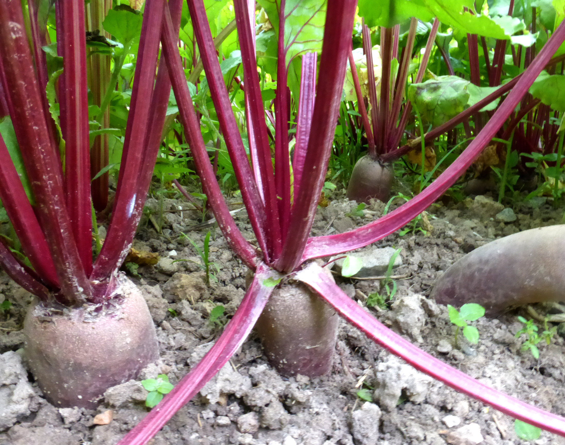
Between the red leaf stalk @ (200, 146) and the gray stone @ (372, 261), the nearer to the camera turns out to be the red leaf stalk.
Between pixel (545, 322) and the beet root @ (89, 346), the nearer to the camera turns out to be the beet root @ (89, 346).
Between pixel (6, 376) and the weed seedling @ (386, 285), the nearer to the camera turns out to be pixel (6, 376).
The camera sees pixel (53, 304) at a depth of 29.1cm.
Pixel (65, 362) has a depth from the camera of 28.6cm.
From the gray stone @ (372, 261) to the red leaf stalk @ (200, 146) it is 17.8cm.
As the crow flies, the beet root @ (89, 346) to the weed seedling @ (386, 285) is 21.6cm.
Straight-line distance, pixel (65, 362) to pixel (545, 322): 31.7cm.
